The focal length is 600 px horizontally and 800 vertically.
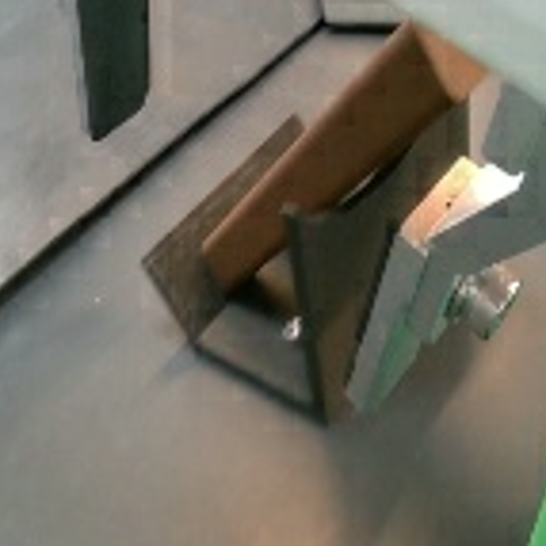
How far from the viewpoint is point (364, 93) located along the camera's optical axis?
19.8 cm

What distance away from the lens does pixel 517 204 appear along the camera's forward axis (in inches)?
3.89

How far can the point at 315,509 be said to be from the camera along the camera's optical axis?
8.62 inches

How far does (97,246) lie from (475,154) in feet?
0.763

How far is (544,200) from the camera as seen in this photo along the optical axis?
9.6 centimetres

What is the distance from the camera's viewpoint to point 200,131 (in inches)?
18.45

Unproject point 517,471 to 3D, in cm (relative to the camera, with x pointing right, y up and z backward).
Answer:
(8.4, -5.2, -21.5)

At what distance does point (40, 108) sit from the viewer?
41.1 centimetres

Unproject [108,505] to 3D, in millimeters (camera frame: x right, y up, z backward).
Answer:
(-68, -73, -238)

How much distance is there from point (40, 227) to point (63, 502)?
0.180 m

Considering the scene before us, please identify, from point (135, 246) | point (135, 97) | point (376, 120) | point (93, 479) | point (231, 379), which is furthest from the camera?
point (135, 246)

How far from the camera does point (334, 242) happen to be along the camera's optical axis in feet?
0.734

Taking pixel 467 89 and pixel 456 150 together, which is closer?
pixel 467 89

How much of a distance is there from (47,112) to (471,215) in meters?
0.372

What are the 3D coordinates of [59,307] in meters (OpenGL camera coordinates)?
(-0.129, -0.015, -0.349)

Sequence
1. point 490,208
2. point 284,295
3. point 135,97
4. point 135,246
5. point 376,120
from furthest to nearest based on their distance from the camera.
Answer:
1. point 135,246
2. point 284,295
3. point 376,120
4. point 135,97
5. point 490,208

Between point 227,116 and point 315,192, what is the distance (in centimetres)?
26.3

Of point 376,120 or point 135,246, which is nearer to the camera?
point 376,120

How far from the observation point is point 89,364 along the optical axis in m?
0.305

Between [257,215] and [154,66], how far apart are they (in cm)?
24.5

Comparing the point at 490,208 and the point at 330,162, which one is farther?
the point at 330,162

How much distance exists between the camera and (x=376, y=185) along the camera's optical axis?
24.0 centimetres

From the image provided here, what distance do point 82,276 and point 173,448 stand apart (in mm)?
149
